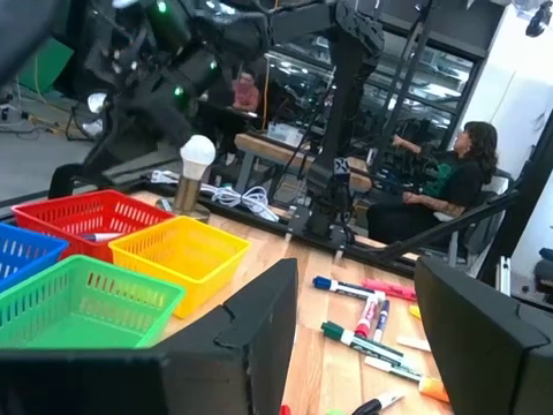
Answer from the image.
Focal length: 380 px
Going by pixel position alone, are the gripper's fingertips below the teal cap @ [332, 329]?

no

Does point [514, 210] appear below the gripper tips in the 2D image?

no

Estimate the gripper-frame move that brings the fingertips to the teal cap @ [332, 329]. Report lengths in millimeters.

3 to the left, 242 down, 292 forward

